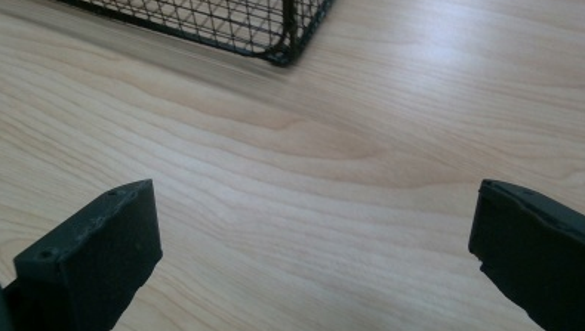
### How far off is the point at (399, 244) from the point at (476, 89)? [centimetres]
11.8 centimetres.

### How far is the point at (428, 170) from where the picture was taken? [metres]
0.176 metres.

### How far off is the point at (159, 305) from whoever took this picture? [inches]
5.6 inches.

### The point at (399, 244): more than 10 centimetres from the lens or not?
Yep.

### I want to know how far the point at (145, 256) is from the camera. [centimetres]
7.9 centimetres.

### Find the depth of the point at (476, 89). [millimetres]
205 millimetres.

